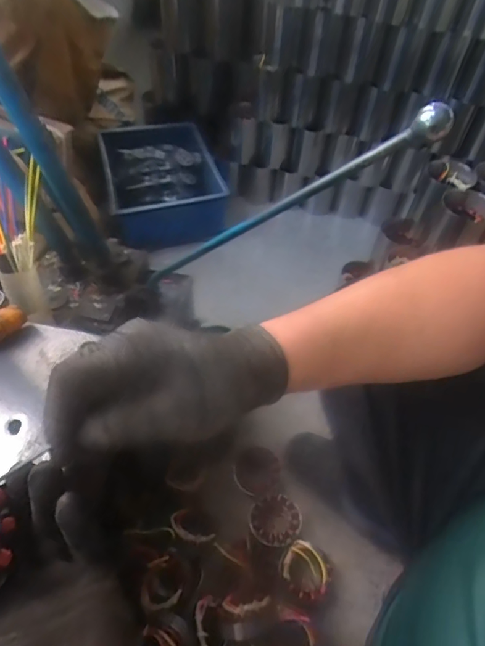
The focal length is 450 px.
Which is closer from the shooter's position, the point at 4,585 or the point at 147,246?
the point at 4,585

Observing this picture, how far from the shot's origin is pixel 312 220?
1.178m

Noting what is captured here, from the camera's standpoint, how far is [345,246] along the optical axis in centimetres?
121.2

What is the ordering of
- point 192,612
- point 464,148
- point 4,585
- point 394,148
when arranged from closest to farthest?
point 4,585, point 394,148, point 192,612, point 464,148

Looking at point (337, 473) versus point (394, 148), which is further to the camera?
point (337, 473)

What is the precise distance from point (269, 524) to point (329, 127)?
36.23 inches

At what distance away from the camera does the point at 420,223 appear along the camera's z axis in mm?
905

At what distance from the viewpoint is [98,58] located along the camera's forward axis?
3.310 ft

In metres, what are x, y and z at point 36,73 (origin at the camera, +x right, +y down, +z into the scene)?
(-0.418, -0.506, 0.910)

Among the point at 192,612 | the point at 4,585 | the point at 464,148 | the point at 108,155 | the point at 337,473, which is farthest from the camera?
the point at 108,155

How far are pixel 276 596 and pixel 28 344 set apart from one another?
0.538 metres

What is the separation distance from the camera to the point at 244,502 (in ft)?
2.653

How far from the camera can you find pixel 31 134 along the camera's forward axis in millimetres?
464

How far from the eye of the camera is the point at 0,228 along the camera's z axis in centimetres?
54.2

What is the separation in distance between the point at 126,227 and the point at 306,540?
0.805 metres

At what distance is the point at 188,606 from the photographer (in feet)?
2.115

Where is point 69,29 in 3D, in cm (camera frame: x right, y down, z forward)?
(-33.7, -57.1, 87.4)

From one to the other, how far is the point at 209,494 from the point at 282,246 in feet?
2.135

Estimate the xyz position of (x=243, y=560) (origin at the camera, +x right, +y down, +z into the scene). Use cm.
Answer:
(0.1, 37.8, 71.4)

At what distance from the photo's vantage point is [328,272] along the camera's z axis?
1242mm

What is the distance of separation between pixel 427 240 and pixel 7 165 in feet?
2.389

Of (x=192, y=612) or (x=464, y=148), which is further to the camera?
(x=464, y=148)

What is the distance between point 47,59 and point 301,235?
2.238 ft
